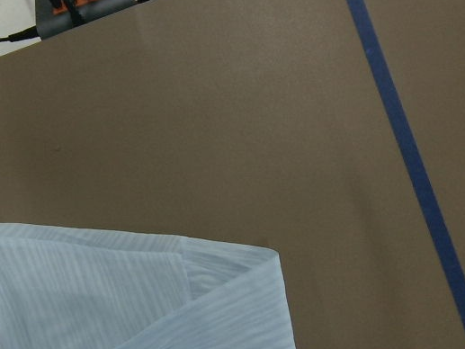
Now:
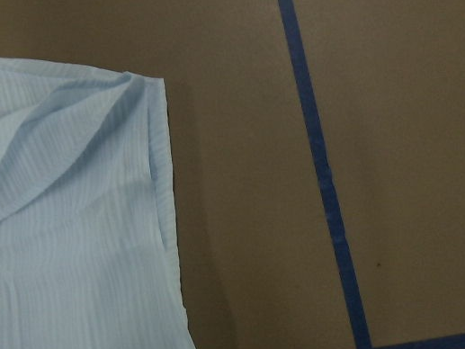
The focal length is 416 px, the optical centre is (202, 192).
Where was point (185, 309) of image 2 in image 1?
out of view
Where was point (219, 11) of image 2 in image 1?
[329, 163]
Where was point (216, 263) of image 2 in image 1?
out of view
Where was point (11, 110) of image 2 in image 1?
[84, 291]
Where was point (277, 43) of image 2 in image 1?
[405, 200]
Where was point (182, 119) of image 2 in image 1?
[299, 296]
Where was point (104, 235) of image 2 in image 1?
out of view
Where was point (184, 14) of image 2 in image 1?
[287, 169]
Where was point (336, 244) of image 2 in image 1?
out of view
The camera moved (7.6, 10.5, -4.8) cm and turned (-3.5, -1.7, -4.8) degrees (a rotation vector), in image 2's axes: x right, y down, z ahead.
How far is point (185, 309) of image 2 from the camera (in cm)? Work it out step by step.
Same point in image 1: out of view, so can't triangulate
Estimated depth ≈ 28.6 cm
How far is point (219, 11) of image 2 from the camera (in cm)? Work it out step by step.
Same point in image 1: (329, 163)
Lens distortion: small
With the camera's turn undone = (329, 163) rotated by (3.5, 1.7, 4.8) degrees = (346, 148)
Parallax in y = 148 − 11 = 137 px
Pixels from centre = 148 − 192 = -44 px
Depth = (focal length × move down − pixels from centre × move ahead) ÷ parallax = (416 × 10.5 − (-44) × (-4.8)) ÷ 137 = (4368 − 211.2) ÷ 137 = 4156.8 ÷ 137 = 30.3 cm
